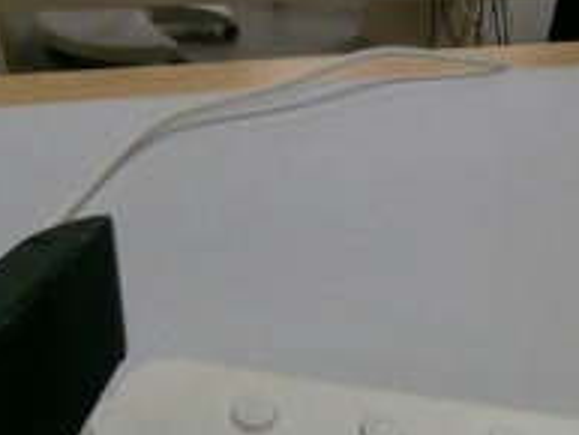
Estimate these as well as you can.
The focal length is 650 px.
Distance from camera to the surface at (223, 211): does it exceed 30 inches?
no
Report the depth value at the surface at (514, 286). (Unit: inches)
12.5
I'd like to know which is nearer the camera: the surface at (214, 400) or the surface at (463, 217).
surface at (214, 400)
